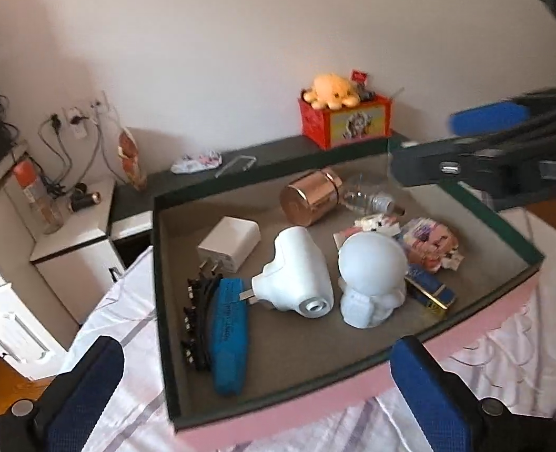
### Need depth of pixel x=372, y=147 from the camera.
35.9cm

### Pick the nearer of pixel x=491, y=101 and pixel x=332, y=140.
pixel x=332, y=140

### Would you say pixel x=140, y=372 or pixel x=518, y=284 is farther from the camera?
pixel x=140, y=372

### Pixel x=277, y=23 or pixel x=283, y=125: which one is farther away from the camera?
pixel x=283, y=125

